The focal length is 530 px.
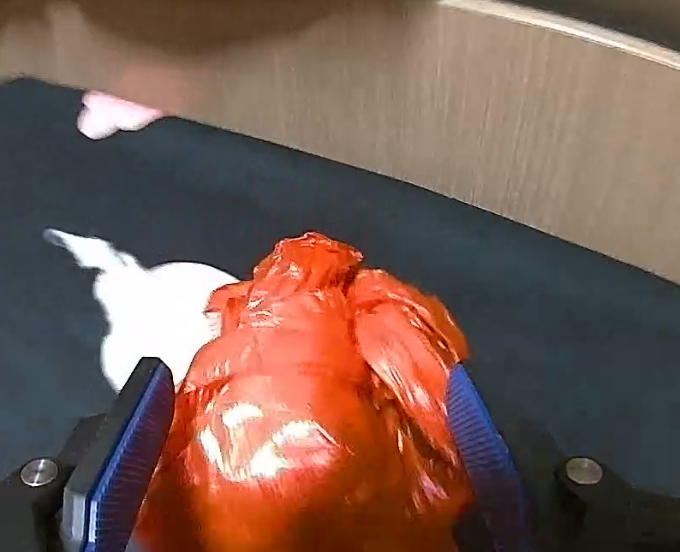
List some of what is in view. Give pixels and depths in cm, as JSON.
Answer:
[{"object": "white crumpled tissue", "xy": [150, 299], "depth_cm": 22.0}, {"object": "crumpled red plastic bag", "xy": [313, 420], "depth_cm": 11.1}]

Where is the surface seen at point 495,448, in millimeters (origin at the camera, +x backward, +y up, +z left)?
(-86, -31, -27)

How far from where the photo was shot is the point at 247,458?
0.357 ft

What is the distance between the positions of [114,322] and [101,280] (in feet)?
0.091

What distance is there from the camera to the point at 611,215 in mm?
217

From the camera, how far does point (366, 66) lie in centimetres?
23.3

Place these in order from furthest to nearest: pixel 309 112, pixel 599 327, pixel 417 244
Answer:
pixel 309 112 → pixel 417 244 → pixel 599 327

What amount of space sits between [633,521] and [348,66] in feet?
0.735

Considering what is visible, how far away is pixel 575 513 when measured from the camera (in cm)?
7.1

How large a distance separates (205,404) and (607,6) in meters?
0.197

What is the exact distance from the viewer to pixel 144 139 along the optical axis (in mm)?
296

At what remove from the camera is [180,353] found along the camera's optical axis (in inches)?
7.92

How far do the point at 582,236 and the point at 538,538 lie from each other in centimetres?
19.3

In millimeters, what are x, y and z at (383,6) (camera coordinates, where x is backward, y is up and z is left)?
(-208, 117, -20)

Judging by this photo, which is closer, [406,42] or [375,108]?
[406,42]

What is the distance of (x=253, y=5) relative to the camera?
0.788 feet

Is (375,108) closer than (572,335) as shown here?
No

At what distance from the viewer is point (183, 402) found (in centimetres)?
12.2
